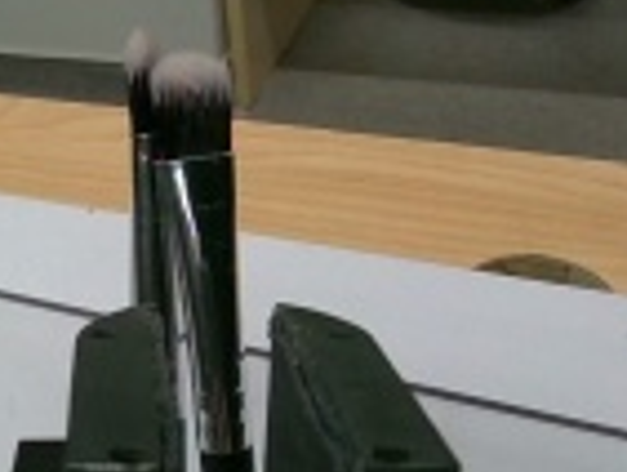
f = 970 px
Distance of the spot at pixel 317,171 from the lens? Answer in millimeters. A rough figure will do.
380 millimetres
What distance separates the spot at pixel 188,158 from the camera? Answer in millimeters. A rough figure will do.
106 millimetres
Estimate the camera's range to the spot at pixel 393,215. Answer in millimeters. A rough figure will do.
357 millimetres
depth of the spot at pixel 291,60
Answer in millimeters. A rough figure will do.
1691 millimetres
